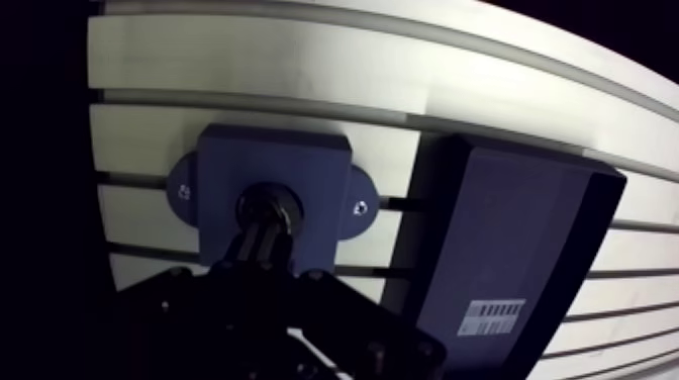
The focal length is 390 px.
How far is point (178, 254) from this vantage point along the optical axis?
0.777ft

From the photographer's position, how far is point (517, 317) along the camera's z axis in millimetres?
273

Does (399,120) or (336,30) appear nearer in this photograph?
(336,30)

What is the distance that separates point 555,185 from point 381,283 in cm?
13.3

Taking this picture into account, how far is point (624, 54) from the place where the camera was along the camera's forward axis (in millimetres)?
192

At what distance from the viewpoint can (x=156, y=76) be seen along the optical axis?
0.18m

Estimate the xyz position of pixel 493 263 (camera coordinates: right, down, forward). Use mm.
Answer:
(107, 43, 245)

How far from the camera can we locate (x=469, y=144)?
18.3cm

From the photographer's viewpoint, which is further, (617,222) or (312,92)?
(617,222)

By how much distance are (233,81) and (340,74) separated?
0.05m

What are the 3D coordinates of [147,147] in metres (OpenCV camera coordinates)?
(-0.106, -0.030, 0.198)

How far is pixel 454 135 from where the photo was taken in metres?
0.20

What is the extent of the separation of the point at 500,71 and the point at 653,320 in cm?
37.8

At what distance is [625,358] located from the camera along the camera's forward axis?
1.152ft

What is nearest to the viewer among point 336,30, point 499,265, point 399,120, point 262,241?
point 262,241

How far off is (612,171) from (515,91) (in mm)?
85

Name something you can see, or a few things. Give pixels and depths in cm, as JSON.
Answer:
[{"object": "housing", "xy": [504, 243], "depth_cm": 23.9}]

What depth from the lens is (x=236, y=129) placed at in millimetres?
190
